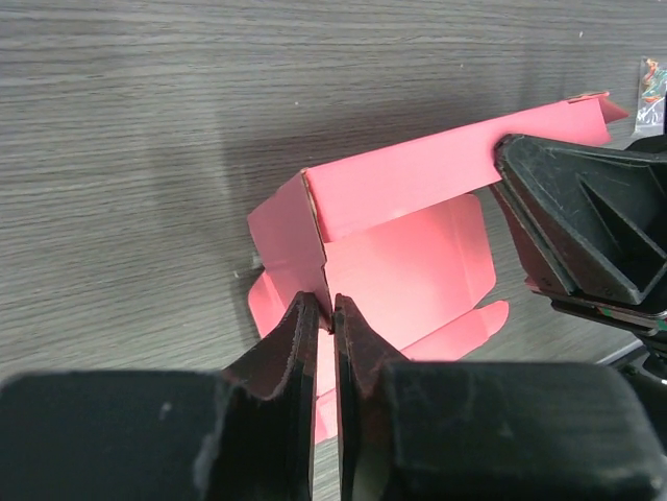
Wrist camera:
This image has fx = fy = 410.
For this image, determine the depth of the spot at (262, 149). About 0.187 metres.
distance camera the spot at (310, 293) About 0.146 metres.
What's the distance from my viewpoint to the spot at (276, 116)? About 0.187 metres.
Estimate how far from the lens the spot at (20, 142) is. About 0.144 metres.
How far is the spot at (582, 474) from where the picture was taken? About 0.029 metres.
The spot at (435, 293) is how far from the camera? About 0.247 metres.
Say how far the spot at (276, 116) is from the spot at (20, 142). About 0.098 metres.
